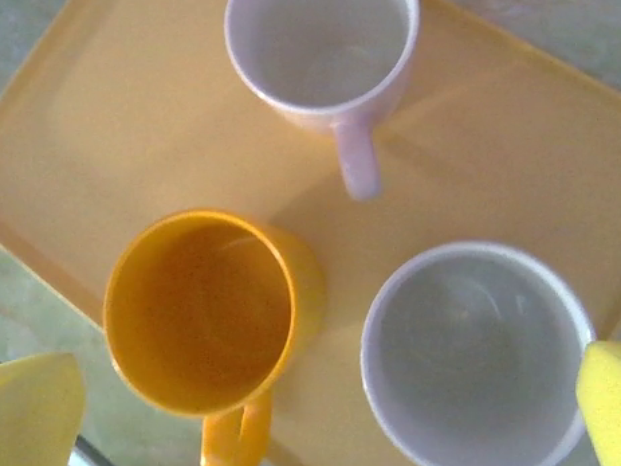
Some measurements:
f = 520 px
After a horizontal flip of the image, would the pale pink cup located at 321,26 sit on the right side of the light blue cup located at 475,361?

yes

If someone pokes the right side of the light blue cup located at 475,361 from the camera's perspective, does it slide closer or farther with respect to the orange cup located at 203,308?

closer

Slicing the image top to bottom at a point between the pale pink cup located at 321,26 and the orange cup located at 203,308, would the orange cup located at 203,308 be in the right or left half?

left

